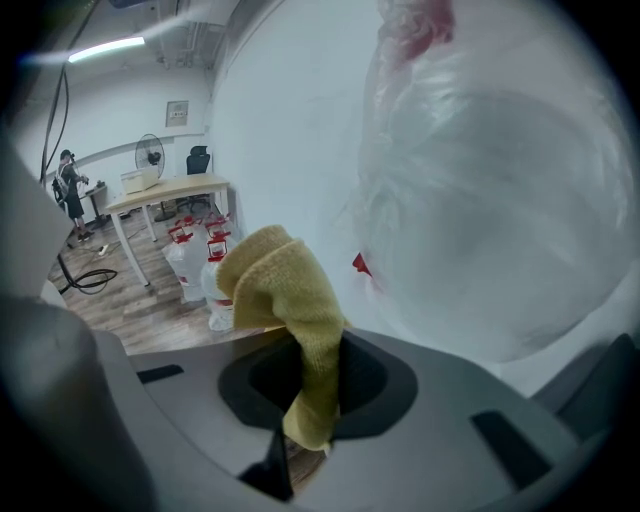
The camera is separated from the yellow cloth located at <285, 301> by 3 inches.
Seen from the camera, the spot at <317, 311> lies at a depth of 3 inches.
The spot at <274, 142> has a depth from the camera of 22 inches.
